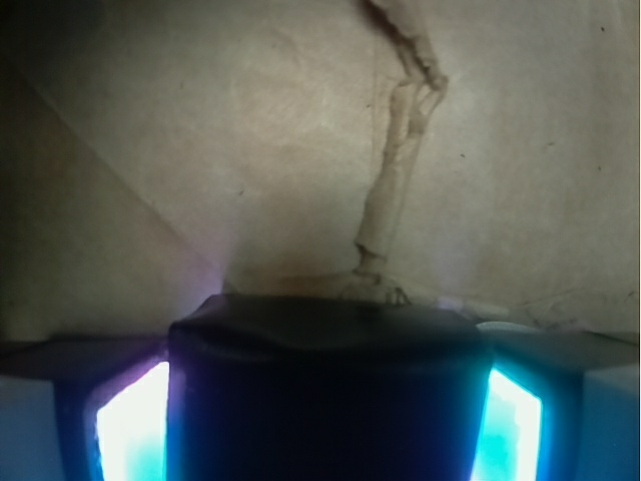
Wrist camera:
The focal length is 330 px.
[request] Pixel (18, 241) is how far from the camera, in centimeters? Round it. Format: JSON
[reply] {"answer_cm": 7}
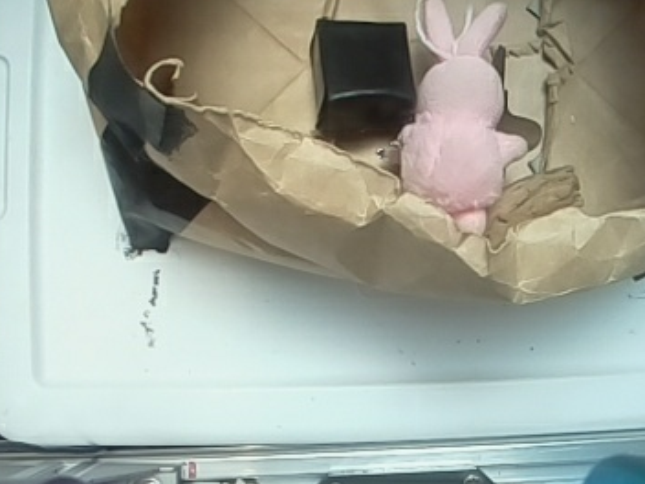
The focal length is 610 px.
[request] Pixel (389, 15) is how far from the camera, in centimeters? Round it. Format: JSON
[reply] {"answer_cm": 30}
